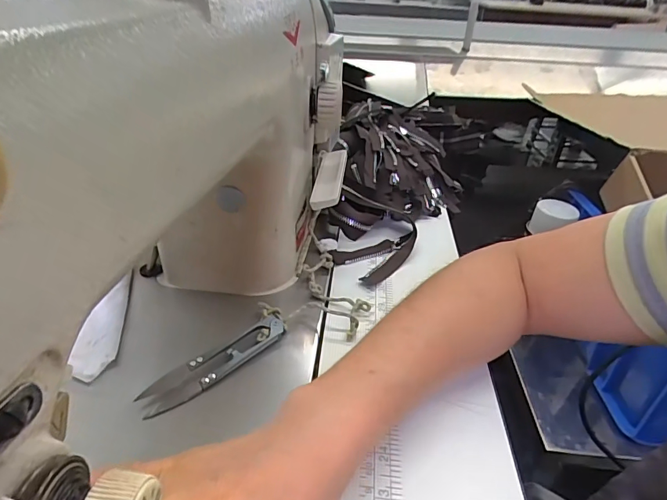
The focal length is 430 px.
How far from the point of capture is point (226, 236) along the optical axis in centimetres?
32.5

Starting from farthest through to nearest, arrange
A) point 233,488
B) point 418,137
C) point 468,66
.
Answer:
point 468,66, point 418,137, point 233,488

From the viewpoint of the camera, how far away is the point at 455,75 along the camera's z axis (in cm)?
95.4

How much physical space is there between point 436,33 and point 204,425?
3.290ft

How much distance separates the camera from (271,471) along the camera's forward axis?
194 mm

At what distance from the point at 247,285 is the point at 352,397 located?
0.521 ft

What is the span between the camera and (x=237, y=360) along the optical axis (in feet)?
0.957

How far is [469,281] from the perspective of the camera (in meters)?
0.292

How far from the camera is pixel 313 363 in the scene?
303 millimetres

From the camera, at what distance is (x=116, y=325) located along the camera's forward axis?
309 mm

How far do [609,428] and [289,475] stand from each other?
1.801 ft

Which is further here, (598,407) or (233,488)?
(598,407)

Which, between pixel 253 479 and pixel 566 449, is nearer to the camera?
pixel 253 479

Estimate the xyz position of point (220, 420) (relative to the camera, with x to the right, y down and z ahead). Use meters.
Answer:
(-0.069, 0.105, 0.265)

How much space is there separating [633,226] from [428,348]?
0.141m

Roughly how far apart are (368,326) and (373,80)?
687 millimetres

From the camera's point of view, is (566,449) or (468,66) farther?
(468,66)

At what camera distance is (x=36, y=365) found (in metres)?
0.100

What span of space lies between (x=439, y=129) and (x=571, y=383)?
1.422ft

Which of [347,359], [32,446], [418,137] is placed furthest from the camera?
[418,137]

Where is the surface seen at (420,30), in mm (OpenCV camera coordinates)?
(205, -518, 1020)

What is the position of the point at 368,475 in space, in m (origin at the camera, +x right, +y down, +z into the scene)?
(0.019, 0.123, 0.237)

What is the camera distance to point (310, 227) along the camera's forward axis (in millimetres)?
416
